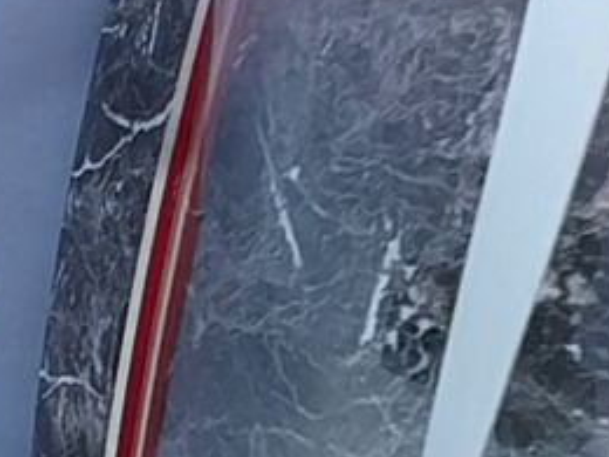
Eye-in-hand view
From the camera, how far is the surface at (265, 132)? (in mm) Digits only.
365
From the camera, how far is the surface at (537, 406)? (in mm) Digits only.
207
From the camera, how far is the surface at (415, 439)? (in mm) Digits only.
246
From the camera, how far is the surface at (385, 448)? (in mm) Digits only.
258
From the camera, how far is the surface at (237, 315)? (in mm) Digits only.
356
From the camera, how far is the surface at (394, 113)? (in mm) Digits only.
286
